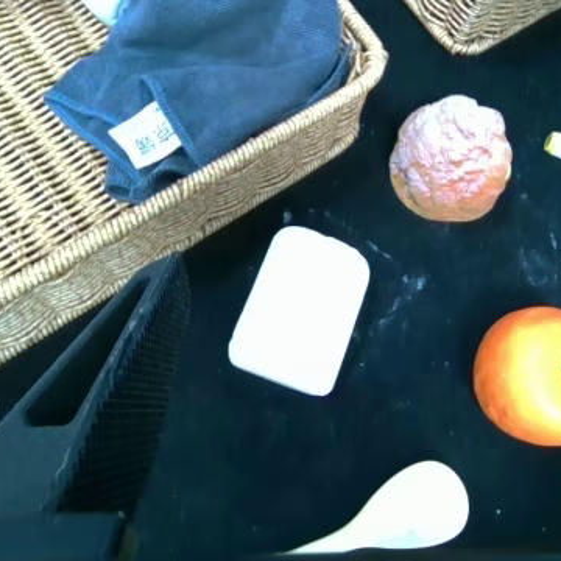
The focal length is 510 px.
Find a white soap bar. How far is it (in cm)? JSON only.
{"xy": [292, 332], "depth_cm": 26.8}
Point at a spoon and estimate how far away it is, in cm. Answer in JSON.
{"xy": [413, 515], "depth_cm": 26.2}
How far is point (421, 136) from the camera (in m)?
0.289
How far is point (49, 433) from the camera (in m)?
0.069
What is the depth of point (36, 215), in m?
0.277
